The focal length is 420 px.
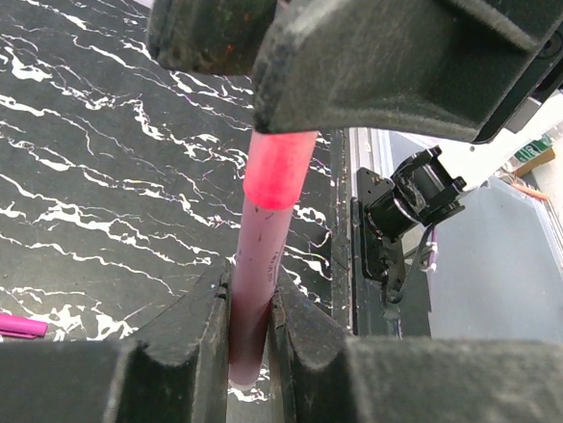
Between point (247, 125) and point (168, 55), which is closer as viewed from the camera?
point (168, 55)

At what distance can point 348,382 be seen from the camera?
1.38 inches

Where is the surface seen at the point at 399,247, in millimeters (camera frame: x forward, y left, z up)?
(611, -170, -51)

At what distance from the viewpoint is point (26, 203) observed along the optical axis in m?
0.371

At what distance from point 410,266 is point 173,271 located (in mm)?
348

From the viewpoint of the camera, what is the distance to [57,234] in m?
0.371

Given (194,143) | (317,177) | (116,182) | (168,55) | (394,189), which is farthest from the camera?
(317,177)

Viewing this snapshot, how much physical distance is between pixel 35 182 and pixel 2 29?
218 mm

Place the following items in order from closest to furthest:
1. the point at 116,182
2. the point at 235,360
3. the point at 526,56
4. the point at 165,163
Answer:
the point at 526,56 → the point at 235,360 → the point at 116,182 → the point at 165,163

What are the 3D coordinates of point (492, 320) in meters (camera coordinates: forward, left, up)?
(0.649, -0.320, -0.166)

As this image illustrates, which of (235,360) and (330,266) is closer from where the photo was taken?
(235,360)

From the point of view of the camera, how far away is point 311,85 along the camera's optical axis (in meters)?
0.068

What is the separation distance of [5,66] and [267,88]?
50.1 cm

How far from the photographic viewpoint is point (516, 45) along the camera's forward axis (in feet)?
0.316

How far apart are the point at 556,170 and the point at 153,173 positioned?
9.217 feet

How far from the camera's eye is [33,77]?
0.448 meters

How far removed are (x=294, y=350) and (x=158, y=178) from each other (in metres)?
0.423

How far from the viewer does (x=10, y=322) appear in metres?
0.306

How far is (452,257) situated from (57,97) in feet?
1.996

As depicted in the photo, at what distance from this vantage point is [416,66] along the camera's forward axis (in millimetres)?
88

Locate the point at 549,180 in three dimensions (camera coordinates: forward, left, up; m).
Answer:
(2.623, -1.626, 0.187)

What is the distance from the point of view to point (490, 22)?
0.288 ft

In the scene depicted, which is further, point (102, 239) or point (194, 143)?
point (194, 143)
